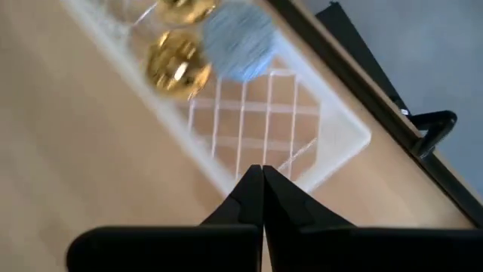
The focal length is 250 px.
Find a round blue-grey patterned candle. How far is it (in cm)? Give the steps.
Position in the image: (238, 29)
Edge pixels: (203, 40), (273, 42)
Apparent span = √((273 - 203)² + (42 - 40)²) = 70 px
Actual span ≈ 5.7 cm
Depth = focal length × actual span / apparent span = 250 × 5.7 / 70 = 20.4 cm
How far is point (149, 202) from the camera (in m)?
0.387
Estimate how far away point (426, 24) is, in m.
1.176
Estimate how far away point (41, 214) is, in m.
0.394
